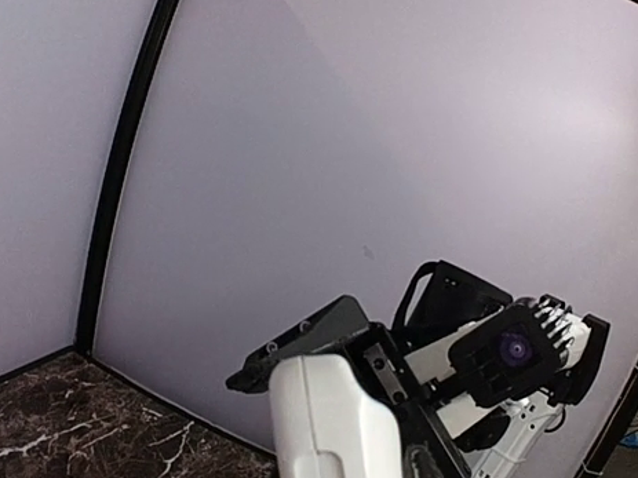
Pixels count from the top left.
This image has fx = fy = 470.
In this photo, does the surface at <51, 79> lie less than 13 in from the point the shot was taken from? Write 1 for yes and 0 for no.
0
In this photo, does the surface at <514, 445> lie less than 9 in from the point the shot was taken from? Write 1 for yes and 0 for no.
0
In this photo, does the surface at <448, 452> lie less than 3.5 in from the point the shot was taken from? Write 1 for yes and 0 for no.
0
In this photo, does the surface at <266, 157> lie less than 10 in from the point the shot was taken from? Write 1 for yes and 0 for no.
0
